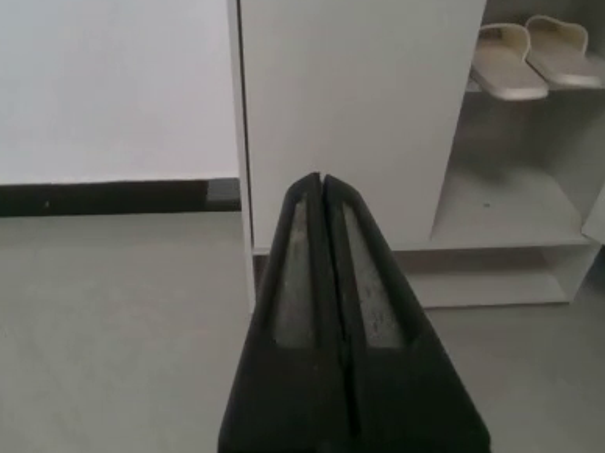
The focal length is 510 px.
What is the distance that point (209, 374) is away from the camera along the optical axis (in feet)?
2.161

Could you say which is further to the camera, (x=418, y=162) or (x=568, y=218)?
(x=568, y=218)

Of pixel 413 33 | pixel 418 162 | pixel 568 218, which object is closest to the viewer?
pixel 413 33

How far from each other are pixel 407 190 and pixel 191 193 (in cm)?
40.1

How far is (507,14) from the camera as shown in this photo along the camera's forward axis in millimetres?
713

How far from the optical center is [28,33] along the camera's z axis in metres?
0.679

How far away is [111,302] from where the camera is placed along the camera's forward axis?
738 mm

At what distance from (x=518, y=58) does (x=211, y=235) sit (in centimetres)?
50.6

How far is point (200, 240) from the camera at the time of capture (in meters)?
0.822

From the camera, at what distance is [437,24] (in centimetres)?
47.4

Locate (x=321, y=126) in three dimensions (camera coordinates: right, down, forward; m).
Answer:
(0.019, -0.103, 0.528)

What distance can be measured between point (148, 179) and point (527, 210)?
1.898 feet

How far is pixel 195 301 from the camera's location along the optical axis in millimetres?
743

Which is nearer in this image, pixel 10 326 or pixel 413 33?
pixel 413 33

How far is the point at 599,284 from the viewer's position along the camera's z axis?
791mm

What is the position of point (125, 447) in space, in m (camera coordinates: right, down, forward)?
(-0.206, 0.258, 0.593)

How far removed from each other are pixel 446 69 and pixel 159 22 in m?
0.399

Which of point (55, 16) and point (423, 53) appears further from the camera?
point (55, 16)

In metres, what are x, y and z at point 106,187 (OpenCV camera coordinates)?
(-0.325, -0.064, 0.835)

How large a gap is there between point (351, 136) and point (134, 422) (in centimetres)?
42.3

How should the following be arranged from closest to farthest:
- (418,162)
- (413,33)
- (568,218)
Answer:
(413,33)
(418,162)
(568,218)

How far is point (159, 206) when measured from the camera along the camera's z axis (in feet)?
2.833

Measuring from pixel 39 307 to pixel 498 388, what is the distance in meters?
0.636
